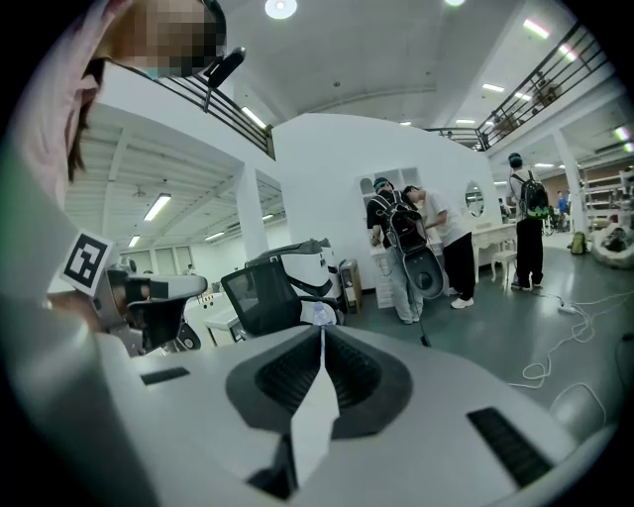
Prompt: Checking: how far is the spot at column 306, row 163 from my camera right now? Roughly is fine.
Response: about 239 cm

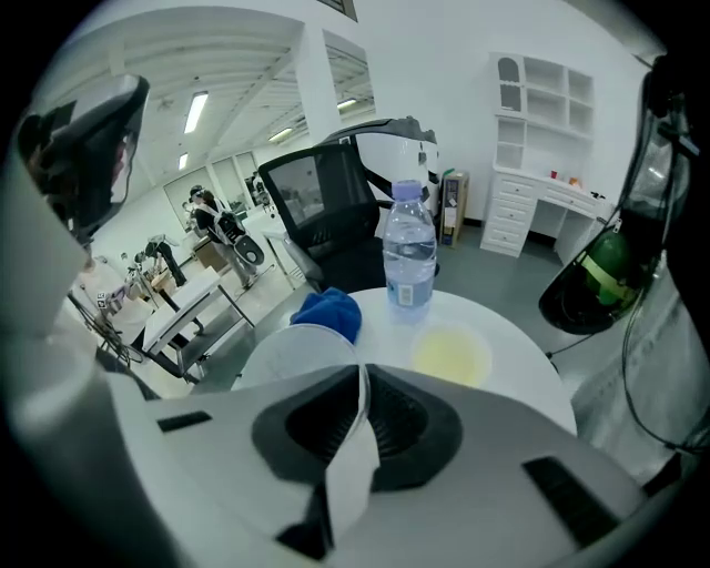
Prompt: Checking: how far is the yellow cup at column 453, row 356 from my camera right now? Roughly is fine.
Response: about 14 cm

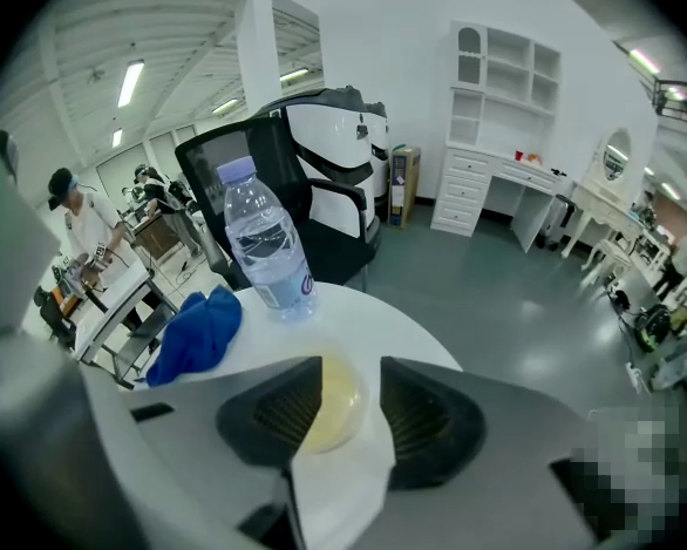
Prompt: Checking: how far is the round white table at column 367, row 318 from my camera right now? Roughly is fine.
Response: about 22 cm

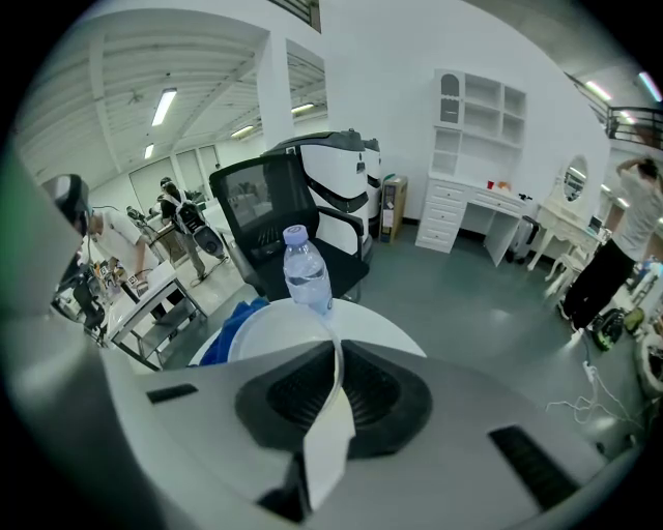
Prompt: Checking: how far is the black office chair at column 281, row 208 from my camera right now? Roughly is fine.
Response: about 77 cm

